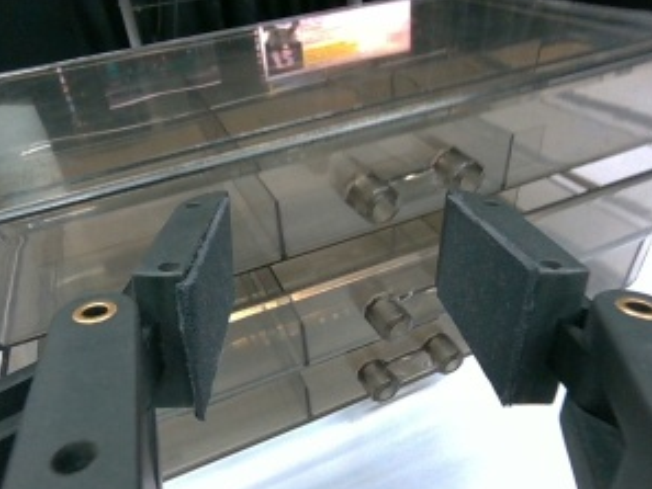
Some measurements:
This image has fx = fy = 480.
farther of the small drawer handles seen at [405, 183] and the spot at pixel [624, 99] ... spot at pixel [624, 99]
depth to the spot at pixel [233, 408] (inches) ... 5.7
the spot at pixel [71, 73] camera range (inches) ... 7.4
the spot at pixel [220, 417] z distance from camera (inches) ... 5.7
